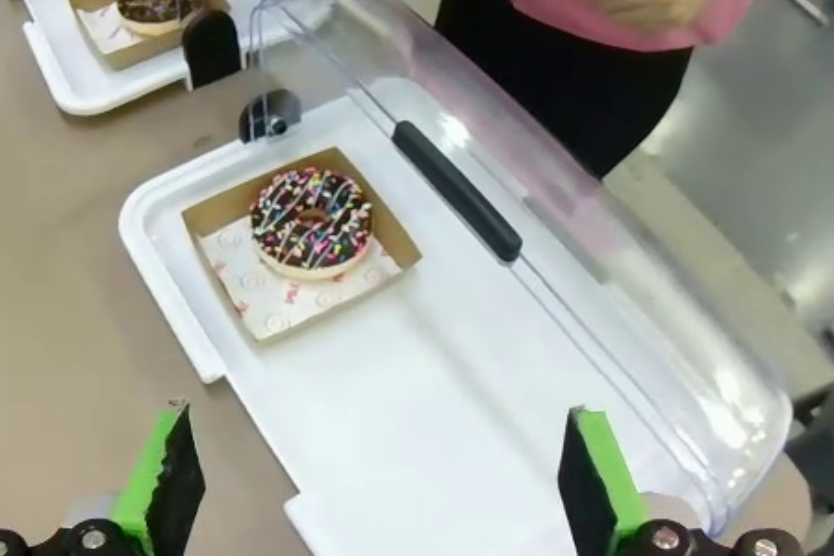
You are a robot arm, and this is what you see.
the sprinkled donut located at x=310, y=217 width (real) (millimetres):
91
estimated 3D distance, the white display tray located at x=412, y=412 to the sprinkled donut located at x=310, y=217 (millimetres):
165
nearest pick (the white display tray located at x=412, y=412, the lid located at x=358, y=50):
lid
